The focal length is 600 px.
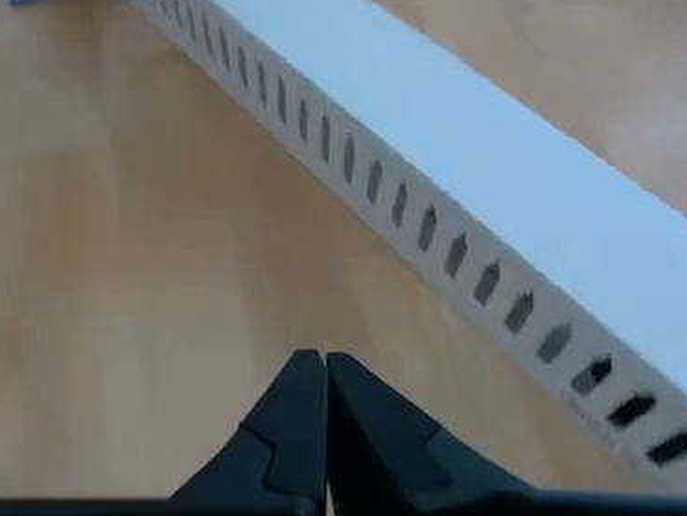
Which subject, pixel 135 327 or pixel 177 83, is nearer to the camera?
pixel 135 327

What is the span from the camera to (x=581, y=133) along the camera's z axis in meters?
0.297

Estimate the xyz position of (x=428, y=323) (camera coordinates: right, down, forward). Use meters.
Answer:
(0.032, 0.026, 0.240)

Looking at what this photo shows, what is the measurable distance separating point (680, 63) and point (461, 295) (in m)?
0.188

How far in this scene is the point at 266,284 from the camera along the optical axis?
9.57 inches

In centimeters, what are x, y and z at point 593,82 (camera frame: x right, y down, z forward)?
(12.1, -8.6, 31.6)

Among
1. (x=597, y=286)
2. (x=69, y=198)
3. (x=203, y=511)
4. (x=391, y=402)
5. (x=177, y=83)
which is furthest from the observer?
(x=177, y=83)

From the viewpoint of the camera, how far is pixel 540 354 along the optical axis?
0.215 metres

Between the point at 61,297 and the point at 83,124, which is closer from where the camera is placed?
the point at 61,297

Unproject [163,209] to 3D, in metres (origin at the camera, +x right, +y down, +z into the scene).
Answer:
(-0.080, -0.022, 0.259)

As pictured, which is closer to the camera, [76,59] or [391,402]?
[391,402]

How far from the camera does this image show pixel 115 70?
0.993 ft

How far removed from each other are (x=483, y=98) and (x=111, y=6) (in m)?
0.225

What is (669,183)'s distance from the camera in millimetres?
285

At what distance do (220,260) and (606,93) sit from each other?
0.205m

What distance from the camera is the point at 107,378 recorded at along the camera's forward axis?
0.216 meters

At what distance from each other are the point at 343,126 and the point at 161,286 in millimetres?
96

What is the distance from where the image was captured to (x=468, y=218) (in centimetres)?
20.4

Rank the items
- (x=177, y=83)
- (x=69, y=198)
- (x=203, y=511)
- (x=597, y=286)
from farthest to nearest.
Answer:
(x=177, y=83), (x=69, y=198), (x=597, y=286), (x=203, y=511)

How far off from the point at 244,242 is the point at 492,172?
0.103 meters

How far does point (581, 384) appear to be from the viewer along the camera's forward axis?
0.205m

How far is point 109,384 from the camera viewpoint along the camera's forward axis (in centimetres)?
21.5

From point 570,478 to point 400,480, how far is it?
173mm
